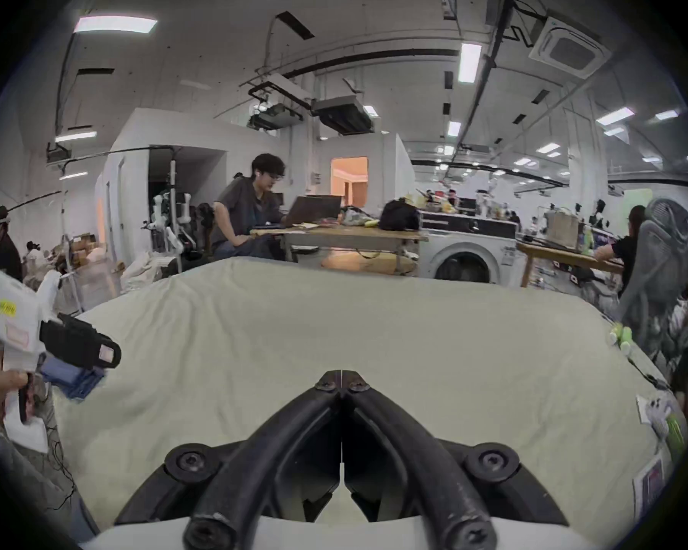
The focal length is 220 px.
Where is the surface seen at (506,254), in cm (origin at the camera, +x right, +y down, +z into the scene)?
(92.1, -11.8, 100.6)

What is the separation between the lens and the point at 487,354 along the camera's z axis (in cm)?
38.1

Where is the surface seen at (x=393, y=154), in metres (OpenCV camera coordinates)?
(1.368, -3.330, 5.349)

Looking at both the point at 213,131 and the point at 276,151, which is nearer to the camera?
the point at 213,131

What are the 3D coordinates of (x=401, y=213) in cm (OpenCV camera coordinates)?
(31.5, -33.6, 112.6)

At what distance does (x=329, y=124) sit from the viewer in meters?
4.761

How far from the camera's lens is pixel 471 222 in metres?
1.044

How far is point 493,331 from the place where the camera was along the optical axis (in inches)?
18.24

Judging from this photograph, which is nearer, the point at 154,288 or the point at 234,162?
the point at 154,288

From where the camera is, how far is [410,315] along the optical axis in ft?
1.870

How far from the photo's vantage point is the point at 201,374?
319 millimetres

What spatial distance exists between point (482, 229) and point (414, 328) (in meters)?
0.875

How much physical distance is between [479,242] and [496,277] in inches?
9.60

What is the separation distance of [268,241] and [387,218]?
0.795 meters

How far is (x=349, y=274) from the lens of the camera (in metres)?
0.946

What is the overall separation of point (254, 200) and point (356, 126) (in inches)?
197.79

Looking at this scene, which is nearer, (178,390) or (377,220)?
(178,390)

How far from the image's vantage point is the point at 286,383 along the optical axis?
0.327m

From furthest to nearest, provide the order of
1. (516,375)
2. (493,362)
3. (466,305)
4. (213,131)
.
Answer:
1. (213,131)
2. (466,305)
3. (493,362)
4. (516,375)

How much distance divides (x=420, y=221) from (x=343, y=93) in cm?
661.1

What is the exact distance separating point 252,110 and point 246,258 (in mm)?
5618

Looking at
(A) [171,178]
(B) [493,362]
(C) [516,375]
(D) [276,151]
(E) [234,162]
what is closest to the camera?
(C) [516,375]

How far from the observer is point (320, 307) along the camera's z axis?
2.029ft
